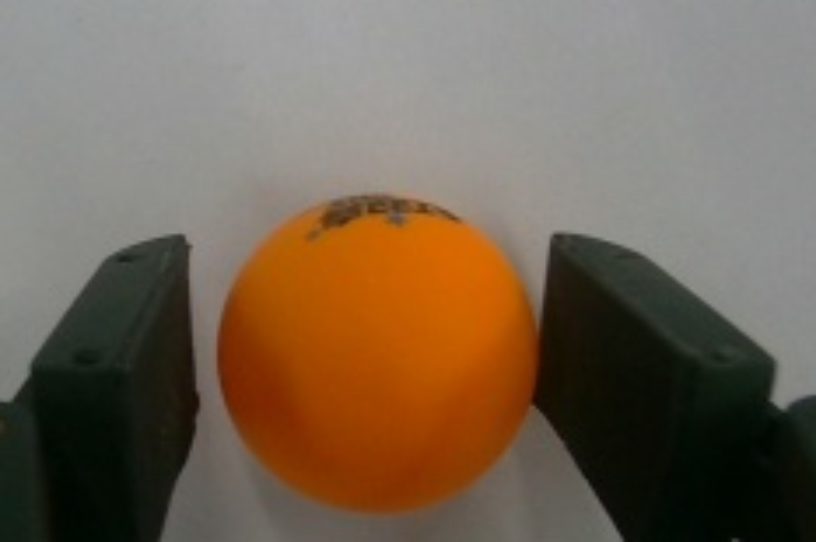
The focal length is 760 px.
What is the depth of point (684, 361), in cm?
7.0
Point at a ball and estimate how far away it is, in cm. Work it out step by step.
Location: (379, 323)
Endpoints: (218, 354), (534, 354)
Apparent span = 534 − 218 = 316 px
Actual span ≈ 3.7 cm
Depth = focal length × actual span / apparent span = 760 × 3.7 / 316 = 8.9 cm
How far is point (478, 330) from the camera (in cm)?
8.4
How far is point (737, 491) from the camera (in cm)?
7.4
